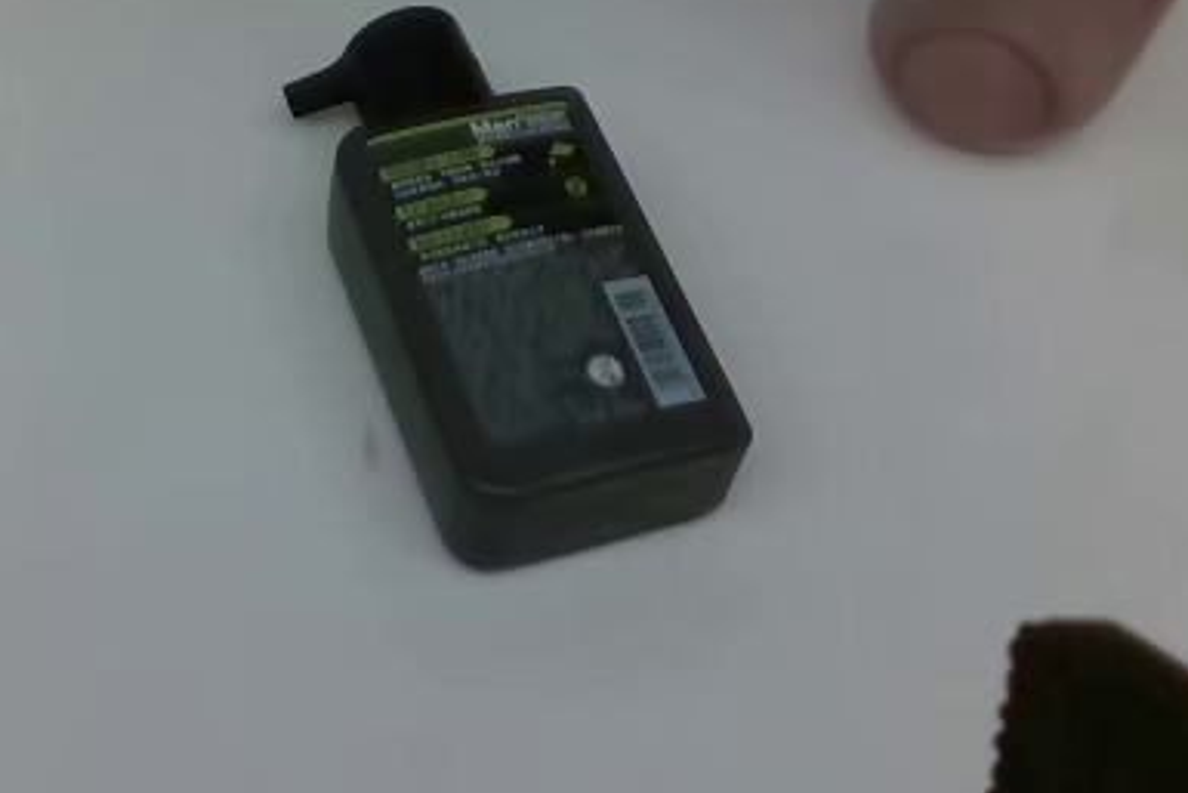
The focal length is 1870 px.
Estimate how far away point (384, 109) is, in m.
0.462
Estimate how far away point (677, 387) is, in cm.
38.7
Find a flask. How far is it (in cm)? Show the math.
Location: (526, 307)
Opposite edges: (365, 339), (647, 223)
Size in pixels = sqrt((647 - 365)**2 + (339 - 223)**2) = 305 px
Physical size ~ 6.8 cm
Distance from the camera = focal length * physical size / size in pixels = 1870 * 6.8 / 305 = 41.7 cm
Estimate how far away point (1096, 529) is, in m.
0.416
